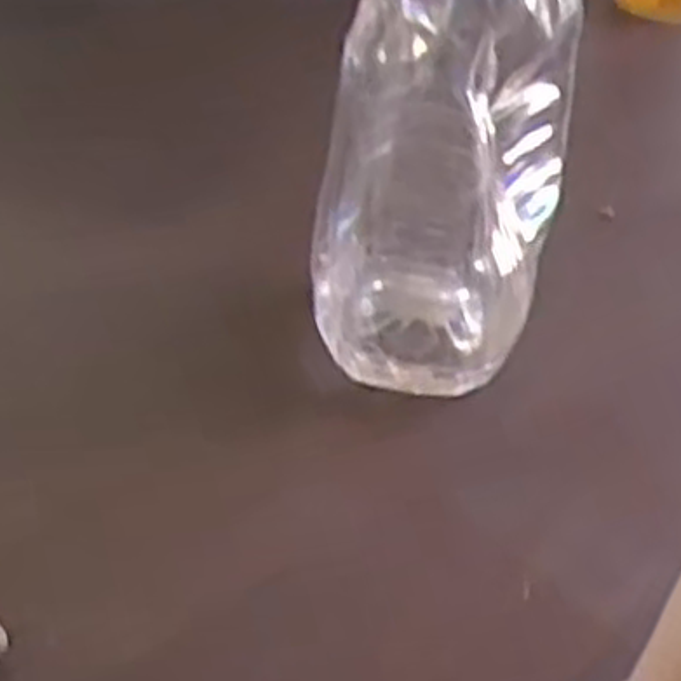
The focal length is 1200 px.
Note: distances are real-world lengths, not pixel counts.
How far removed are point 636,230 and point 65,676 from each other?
1.127 feet

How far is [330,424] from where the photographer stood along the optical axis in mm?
411

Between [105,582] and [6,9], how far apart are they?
1.828 feet

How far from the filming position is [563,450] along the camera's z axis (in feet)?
1.339

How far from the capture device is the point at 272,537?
0.358 meters

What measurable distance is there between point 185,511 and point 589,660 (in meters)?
0.126

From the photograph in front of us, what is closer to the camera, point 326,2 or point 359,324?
point 359,324

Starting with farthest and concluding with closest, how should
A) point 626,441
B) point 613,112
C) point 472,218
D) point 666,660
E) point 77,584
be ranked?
point 613,112, point 626,441, point 472,218, point 77,584, point 666,660

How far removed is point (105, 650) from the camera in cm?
31.7

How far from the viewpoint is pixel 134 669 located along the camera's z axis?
312 mm

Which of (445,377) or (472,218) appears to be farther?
(445,377)

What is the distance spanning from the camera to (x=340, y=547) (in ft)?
1.178

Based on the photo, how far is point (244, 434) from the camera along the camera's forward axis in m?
0.398

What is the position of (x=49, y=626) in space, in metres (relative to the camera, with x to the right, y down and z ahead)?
(-0.078, 0.077, 0.321)

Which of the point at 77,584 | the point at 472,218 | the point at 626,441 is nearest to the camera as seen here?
the point at 77,584

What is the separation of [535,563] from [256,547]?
8.4cm

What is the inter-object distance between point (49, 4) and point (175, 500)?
535 millimetres

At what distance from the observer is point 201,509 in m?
0.365

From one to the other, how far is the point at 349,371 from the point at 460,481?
0.063 meters

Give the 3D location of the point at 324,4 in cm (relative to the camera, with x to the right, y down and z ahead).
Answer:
(-1.0, -22.0, 80.1)

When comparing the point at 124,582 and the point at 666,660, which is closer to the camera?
the point at 666,660

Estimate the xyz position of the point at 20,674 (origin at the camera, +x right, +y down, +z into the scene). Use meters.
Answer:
(-0.083, 0.086, 0.307)

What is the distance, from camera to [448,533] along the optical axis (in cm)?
36.8
